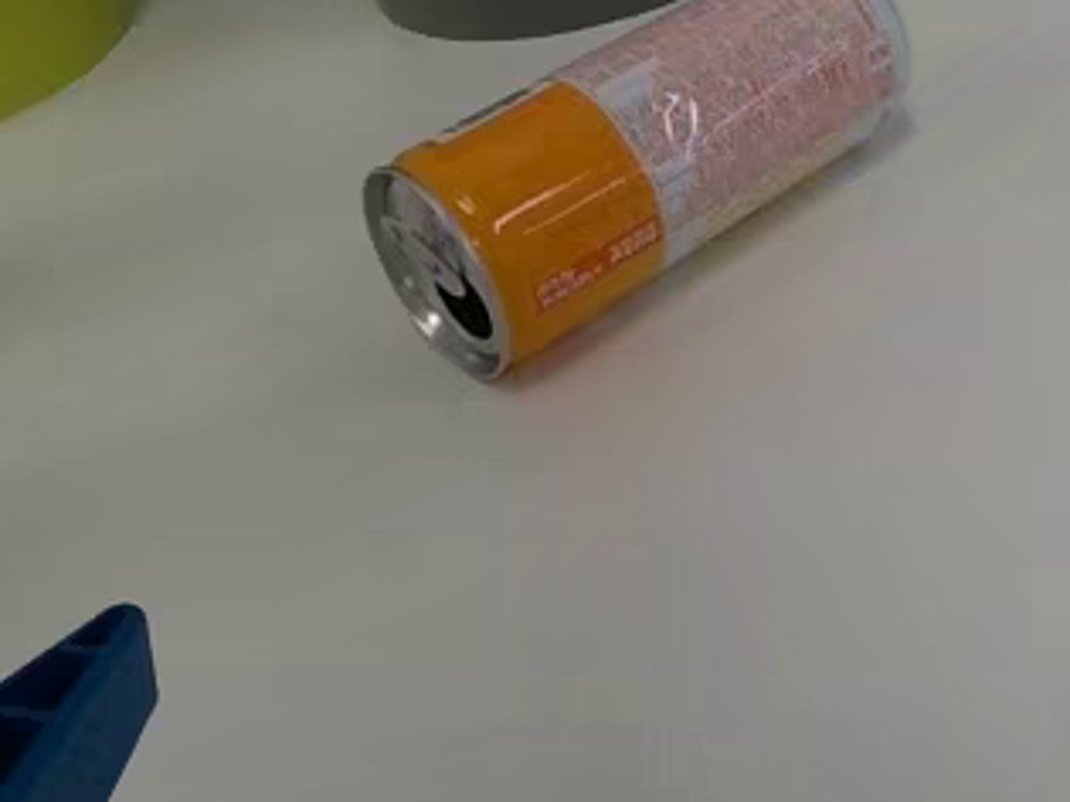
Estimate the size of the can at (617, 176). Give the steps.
Real span ≈ 13.8 cm
Endpoints: (397, 296), (899, 24)
Span in pixels = √((899 - 397)² + (296 - 24)²) = 571 px
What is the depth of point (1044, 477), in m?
0.243
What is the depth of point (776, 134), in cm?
30.8
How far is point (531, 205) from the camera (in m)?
0.275
